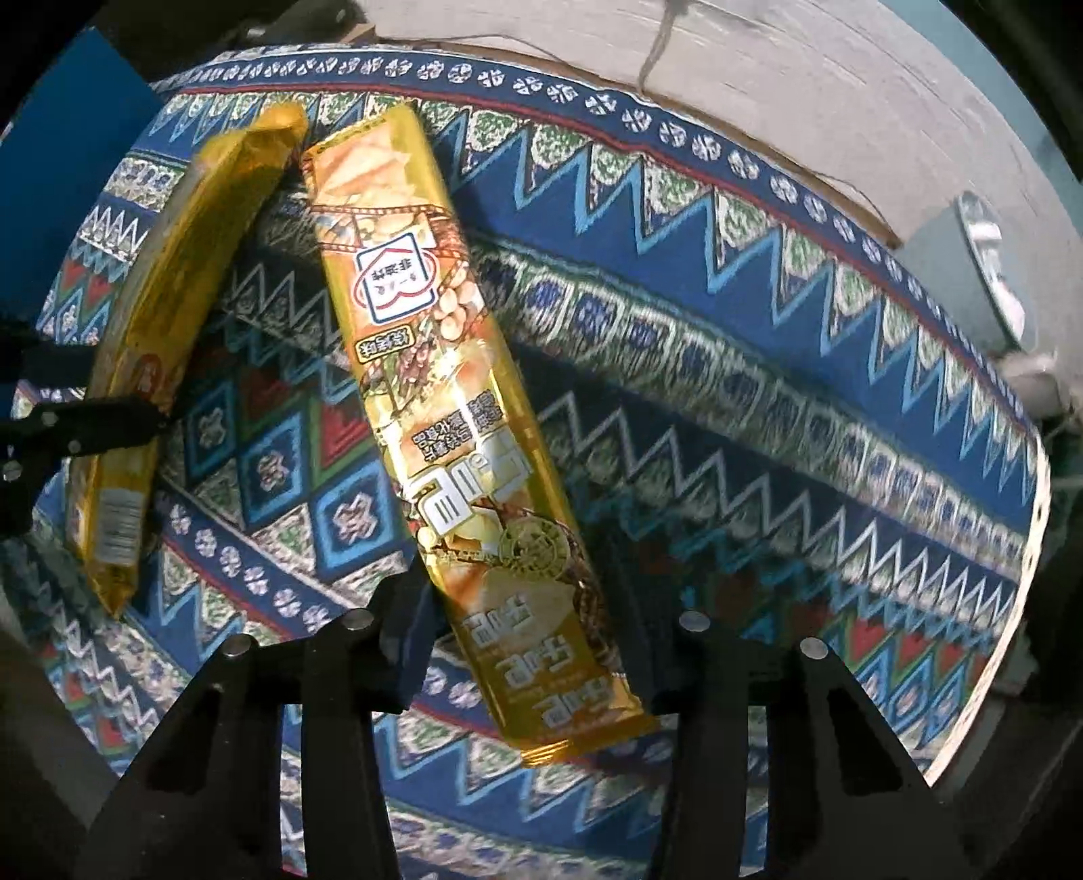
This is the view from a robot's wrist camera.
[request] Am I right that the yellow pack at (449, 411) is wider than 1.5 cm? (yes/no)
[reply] yes
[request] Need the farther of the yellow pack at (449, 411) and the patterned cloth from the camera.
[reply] the patterned cloth
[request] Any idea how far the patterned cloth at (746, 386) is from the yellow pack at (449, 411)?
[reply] 9.3 cm
